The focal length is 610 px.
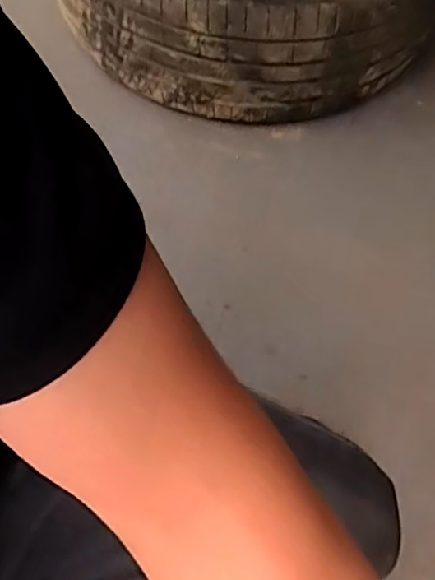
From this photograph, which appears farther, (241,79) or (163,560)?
(241,79)

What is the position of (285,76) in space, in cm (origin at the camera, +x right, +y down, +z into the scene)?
(9.7, -30.3, 87.7)

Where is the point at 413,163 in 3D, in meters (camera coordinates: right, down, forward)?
(0.305, -0.197, 0.966)

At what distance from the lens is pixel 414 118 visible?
40.97 inches

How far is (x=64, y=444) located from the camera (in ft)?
0.65

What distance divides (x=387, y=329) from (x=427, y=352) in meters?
0.06

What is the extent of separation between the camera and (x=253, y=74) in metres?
0.87

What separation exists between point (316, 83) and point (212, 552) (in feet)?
2.63

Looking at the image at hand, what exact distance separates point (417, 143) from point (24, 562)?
806 millimetres

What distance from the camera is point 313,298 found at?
859mm

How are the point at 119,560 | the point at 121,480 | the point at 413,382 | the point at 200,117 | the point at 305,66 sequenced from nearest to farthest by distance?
the point at 121,480 → the point at 119,560 → the point at 413,382 → the point at 305,66 → the point at 200,117

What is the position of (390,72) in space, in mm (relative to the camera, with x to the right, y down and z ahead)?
(275, -346, 986)

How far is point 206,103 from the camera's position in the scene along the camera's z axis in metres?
0.92

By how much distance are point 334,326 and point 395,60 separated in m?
0.44

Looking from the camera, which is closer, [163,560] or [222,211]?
[163,560]

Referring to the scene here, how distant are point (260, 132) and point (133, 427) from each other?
2.785ft

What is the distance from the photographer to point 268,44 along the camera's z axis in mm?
825

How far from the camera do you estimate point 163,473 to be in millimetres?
202

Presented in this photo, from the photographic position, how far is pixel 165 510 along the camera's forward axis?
210 millimetres

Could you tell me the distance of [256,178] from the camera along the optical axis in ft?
3.25

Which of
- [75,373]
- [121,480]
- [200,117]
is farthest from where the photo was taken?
[200,117]

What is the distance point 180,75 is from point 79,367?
788mm
